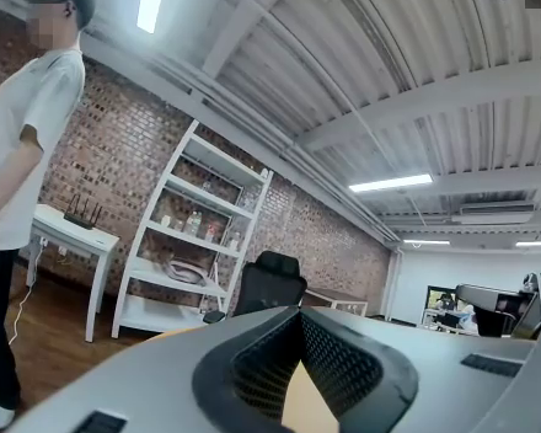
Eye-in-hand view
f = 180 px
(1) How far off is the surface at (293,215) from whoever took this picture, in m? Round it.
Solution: 3.6 meters.
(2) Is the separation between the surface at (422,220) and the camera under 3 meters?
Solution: No.
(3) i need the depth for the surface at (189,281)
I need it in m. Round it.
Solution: 1.8 meters.
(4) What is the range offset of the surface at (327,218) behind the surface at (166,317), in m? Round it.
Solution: 2.3 meters.
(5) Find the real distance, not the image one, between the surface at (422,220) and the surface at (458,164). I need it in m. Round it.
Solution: 2.1 meters.
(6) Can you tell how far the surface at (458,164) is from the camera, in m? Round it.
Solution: 2.0 meters.
